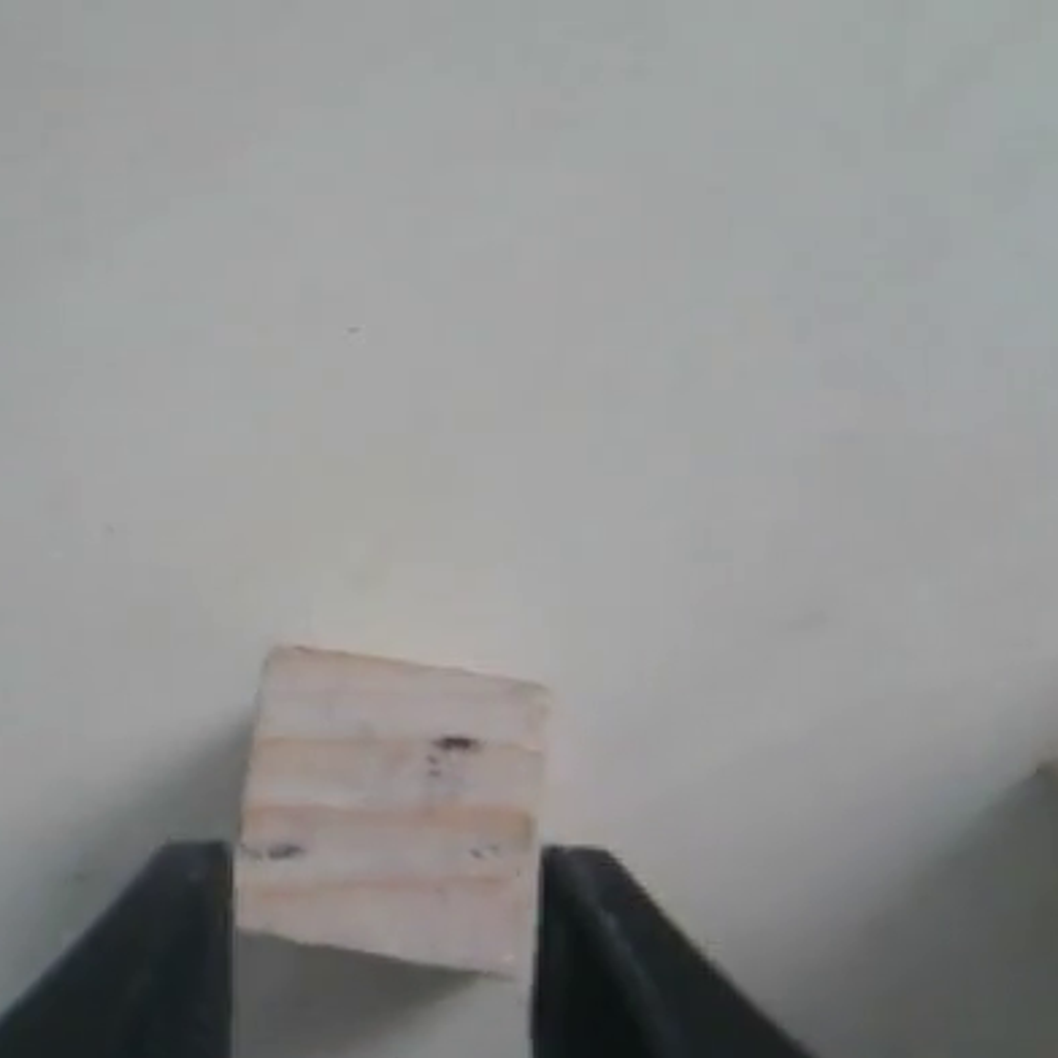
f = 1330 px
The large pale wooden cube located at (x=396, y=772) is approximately 4.9 cm in width.
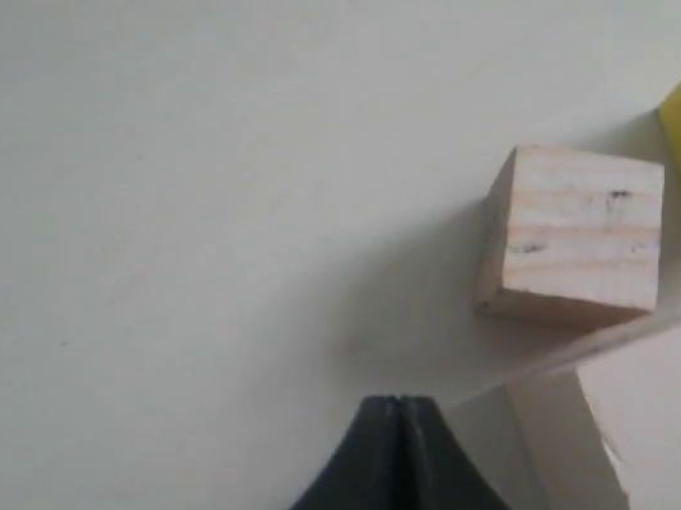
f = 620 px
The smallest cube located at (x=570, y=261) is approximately 5.4 cm in width.
